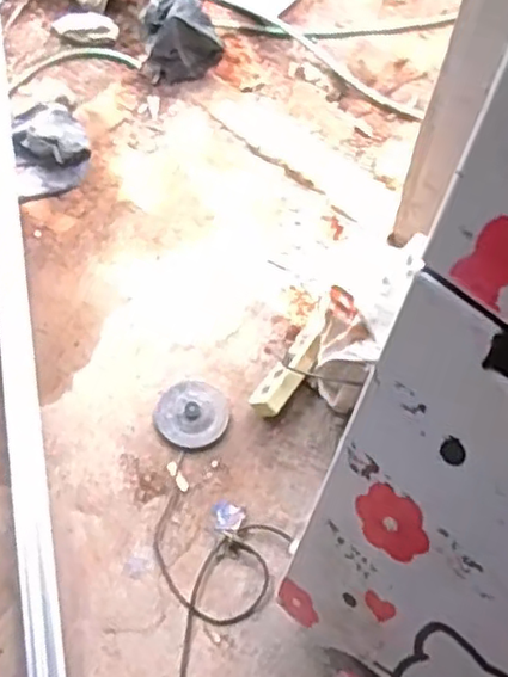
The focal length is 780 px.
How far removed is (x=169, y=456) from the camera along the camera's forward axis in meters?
1.440

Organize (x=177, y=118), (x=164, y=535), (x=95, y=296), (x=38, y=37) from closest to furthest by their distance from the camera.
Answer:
(x=164, y=535), (x=95, y=296), (x=177, y=118), (x=38, y=37)

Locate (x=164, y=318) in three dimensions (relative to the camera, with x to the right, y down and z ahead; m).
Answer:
(-0.183, -0.042, 1.580)

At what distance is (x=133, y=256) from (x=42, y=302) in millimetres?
221

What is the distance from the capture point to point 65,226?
167.5cm

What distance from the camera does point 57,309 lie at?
157.2 cm

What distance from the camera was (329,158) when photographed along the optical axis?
6.127ft

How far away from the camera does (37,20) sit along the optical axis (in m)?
2.217

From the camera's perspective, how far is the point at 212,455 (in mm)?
1448

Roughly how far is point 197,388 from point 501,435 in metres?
0.940

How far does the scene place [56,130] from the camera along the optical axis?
1.667m

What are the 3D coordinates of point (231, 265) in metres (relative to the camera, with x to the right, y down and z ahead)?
(-0.049, -0.156, 1.656)

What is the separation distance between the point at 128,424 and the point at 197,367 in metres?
0.174

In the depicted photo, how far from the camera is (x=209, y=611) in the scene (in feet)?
4.281

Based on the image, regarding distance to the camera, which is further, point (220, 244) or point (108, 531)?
point (220, 244)

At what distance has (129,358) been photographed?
1529 millimetres

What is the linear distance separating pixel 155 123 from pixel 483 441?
4.593ft

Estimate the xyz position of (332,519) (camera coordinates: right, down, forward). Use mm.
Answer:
(89, 207, 907)

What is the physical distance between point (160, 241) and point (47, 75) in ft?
2.544

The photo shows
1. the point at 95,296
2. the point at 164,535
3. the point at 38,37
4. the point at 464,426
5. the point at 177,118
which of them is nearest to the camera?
the point at 464,426

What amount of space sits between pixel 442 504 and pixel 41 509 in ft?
2.728

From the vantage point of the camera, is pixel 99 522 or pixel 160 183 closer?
pixel 99 522
